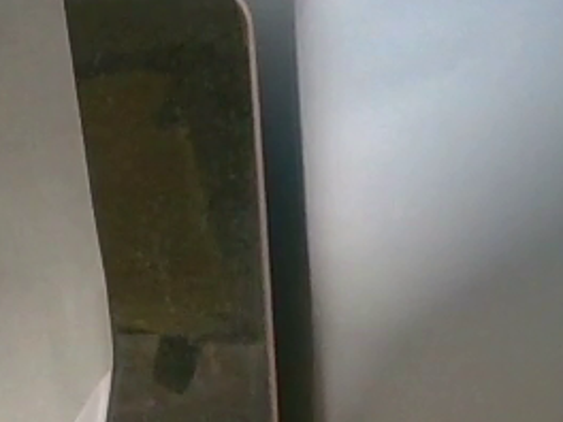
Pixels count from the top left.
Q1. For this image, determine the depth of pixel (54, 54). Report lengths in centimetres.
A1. 8.1 cm

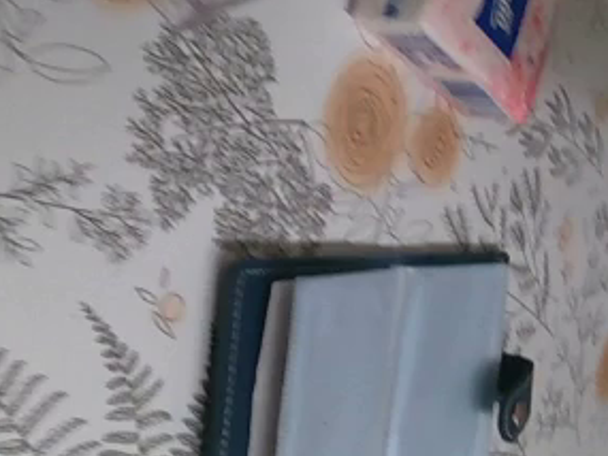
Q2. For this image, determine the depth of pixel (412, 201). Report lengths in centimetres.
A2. 29.0 cm

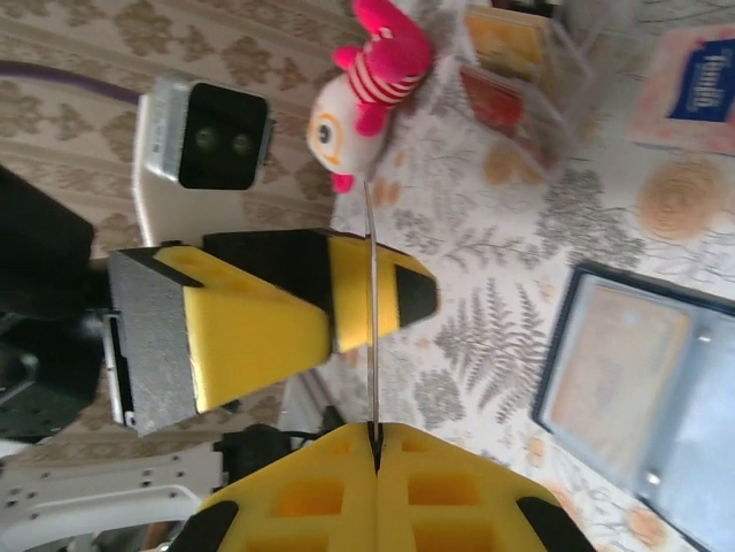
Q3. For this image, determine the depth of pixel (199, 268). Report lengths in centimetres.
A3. 13.6 cm

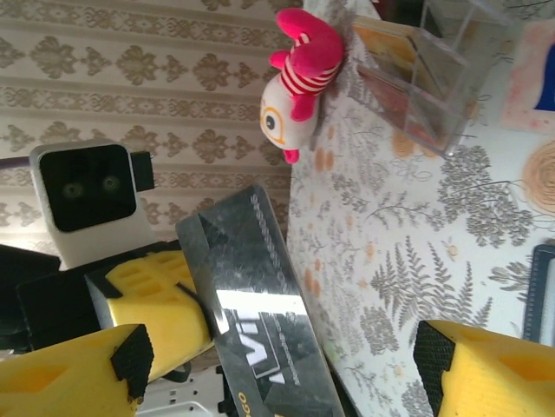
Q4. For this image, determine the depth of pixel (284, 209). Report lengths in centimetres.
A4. 75.8 cm

